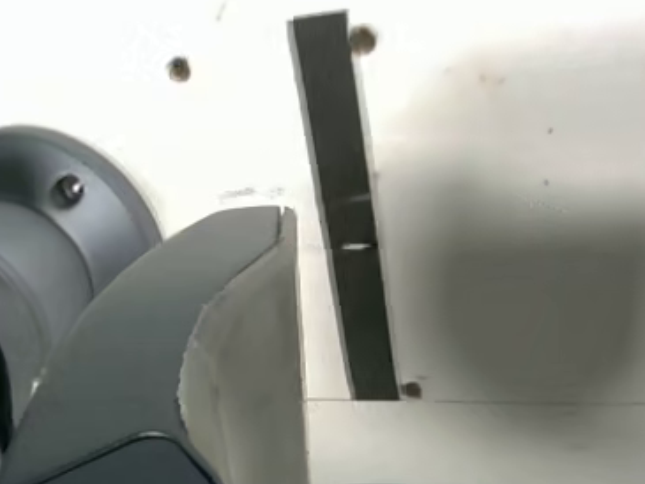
Q: Could you estimate how far the spot at pixel 550,419 is from the camera? Tell me briefly.
A: Roughly 26.8 cm.
Q: How far back from the lens is the spot at pixel 306,34? Tell me briefly.
A: Depth: 22.7 cm.
Q: Looking at this photo, what's the depth of the spot at pixel 400,267? Tell me briefly.
A: Maybe 25.4 cm.
